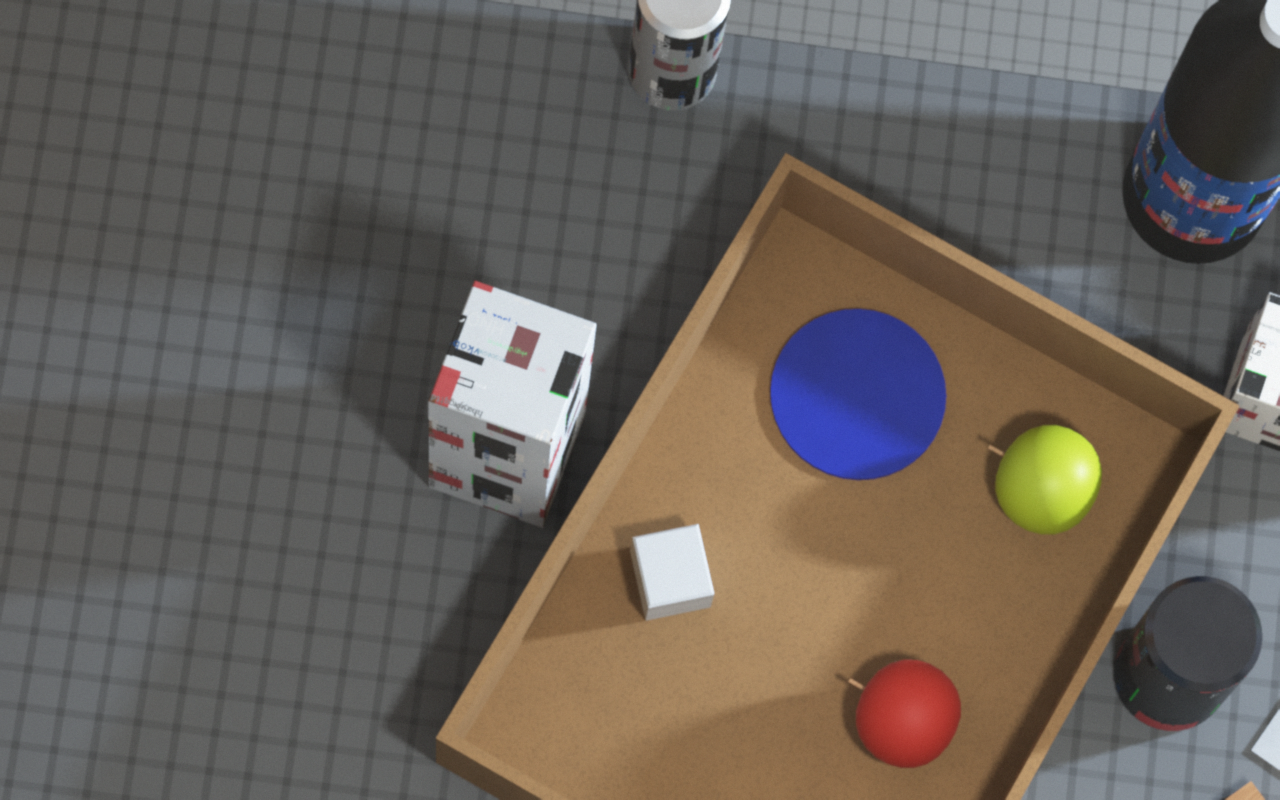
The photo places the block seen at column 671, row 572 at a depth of 2.50 m.
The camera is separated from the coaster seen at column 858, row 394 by 2.57 m.
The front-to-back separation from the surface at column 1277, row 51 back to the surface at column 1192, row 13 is 1.14 m.
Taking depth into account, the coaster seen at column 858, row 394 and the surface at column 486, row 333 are 0.29 m apart.
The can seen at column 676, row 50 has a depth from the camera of 2.51 m.
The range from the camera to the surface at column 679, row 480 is 2.55 m.
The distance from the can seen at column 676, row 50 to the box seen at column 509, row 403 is 0.27 m.
